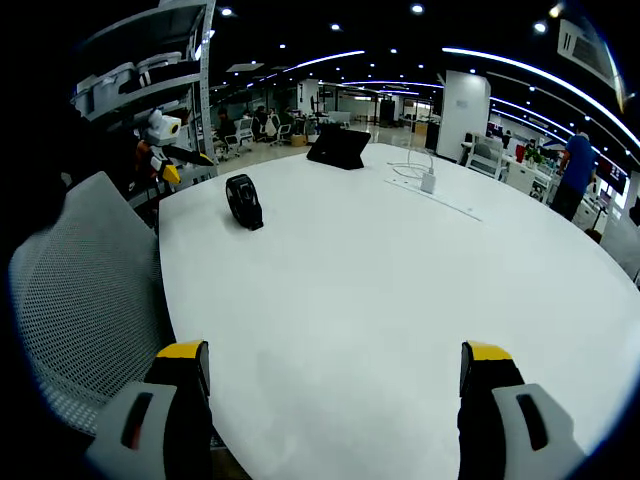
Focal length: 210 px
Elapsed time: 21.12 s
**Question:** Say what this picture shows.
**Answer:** A white table with a few items on it stands in a large indoor workspace, with two gripper fingers showing at the bottom of the view.

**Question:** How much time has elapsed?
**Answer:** The elapsed time is 21.12 s.

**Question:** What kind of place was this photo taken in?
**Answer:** An open-plan office or workshop

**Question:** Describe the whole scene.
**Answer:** A wide-angle view looks across a white table holding a black tape measure, a dark tablet-like object and a white plug with a cable. A mesh chair and metal shelves are on the left, and people and desks can be seen in the background under bright strip lights. Two gripper fingers with yellow tips reach in from the bottom.

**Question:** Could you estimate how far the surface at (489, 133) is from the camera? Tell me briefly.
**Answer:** About 3624 millimetres from the camera.

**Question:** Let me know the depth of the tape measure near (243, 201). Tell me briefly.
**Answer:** Looks like 352 millimetres.

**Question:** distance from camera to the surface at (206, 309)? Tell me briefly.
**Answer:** I'd estimate 223 millimetres.

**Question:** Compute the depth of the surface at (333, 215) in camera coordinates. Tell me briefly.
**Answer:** Somewhere near 410 millimetres.

